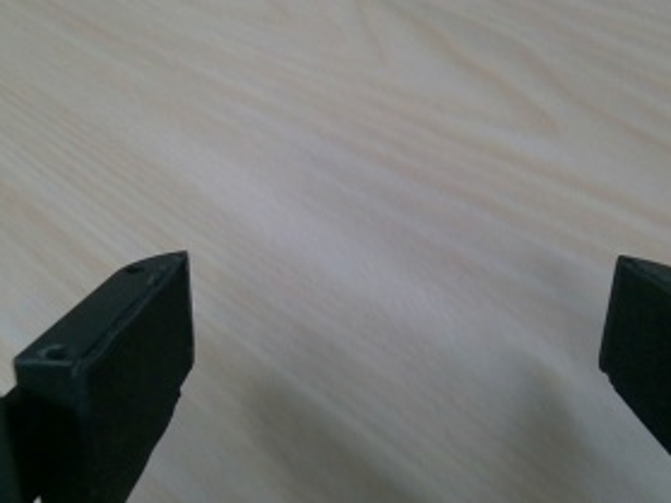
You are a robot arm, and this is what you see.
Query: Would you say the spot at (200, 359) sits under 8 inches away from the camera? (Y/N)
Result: Y.
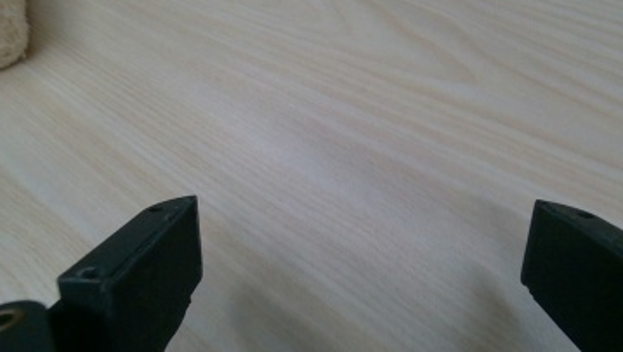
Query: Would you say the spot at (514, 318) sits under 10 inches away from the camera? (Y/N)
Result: Y.
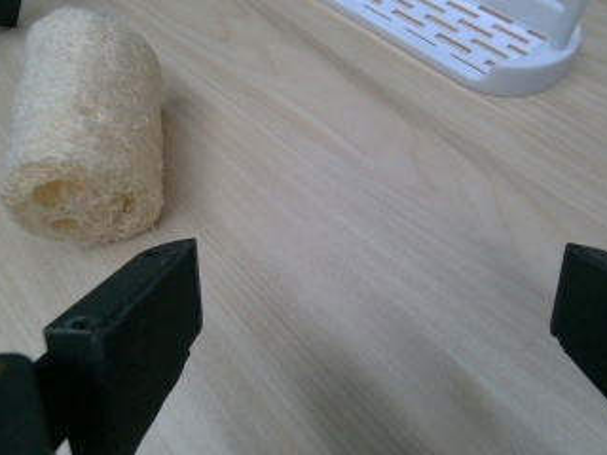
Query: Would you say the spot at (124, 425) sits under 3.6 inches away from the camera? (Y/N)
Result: Y.
